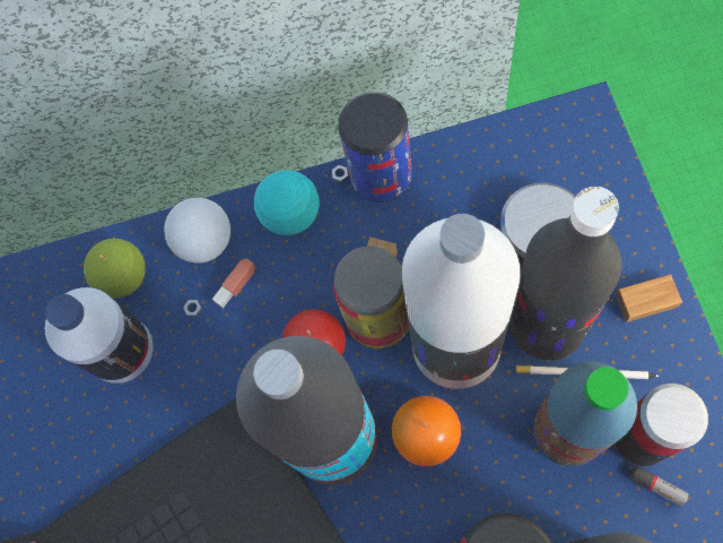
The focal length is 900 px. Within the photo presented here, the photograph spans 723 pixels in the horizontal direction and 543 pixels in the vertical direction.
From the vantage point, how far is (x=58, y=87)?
3.820 ft

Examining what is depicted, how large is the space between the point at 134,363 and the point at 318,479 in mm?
221

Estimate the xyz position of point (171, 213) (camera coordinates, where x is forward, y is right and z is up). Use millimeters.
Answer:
(903, -191, 59)

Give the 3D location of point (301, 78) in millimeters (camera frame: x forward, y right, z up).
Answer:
(1300, -87, 279)

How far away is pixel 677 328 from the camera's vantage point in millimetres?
878

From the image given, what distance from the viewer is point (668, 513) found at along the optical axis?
2.709 ft

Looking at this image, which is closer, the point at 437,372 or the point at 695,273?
the point at 437,372

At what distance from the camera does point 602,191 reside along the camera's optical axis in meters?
0.610

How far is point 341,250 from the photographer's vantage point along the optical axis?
93.5cm

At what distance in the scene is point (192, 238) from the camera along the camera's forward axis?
0.888m

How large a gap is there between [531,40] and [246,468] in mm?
1398

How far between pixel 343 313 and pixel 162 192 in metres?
0.781

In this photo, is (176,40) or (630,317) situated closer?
(630,317)

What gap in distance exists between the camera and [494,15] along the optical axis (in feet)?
4.210

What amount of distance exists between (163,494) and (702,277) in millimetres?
1271

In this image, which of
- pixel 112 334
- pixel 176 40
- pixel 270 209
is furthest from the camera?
pixel 176 40

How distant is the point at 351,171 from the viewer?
899mm
